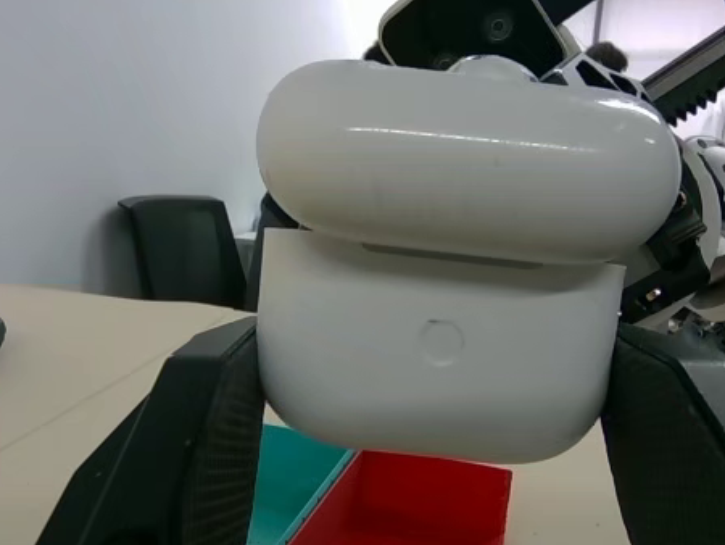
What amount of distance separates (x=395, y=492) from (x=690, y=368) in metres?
0.269

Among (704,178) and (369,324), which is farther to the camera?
(704,178)

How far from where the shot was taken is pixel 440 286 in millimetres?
85

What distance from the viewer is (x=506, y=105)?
0.077 m

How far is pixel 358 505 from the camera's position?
0.322 meters

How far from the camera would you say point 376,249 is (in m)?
0.086

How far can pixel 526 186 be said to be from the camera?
0.245 feet

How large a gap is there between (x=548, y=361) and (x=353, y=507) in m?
0.260

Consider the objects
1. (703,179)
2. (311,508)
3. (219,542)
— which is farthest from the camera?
(311,508)

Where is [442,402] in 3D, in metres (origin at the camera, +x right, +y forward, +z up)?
(0.011, 0.085, -0.018)

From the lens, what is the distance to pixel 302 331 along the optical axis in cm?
8.8

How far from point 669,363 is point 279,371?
51 mm

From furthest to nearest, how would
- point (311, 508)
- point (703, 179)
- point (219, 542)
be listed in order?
1. point (311, 508)
2. point (703, 179)
3. point (219, 542)

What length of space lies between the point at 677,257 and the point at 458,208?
0.119 m

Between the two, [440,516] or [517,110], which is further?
[440,516]

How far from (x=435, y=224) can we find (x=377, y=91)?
0.018 meters

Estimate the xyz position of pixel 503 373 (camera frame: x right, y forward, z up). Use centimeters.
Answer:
(1.9, 8.4, -1.4)

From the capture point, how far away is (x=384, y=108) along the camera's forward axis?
0.076 meters

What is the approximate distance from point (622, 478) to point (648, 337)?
0.020 meters

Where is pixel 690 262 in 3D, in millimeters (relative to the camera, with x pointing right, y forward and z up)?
(89, 169, 3)

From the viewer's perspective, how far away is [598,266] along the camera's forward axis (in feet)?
0.278

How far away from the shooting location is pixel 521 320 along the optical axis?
0.084 m

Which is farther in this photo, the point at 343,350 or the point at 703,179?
the point at 703,179
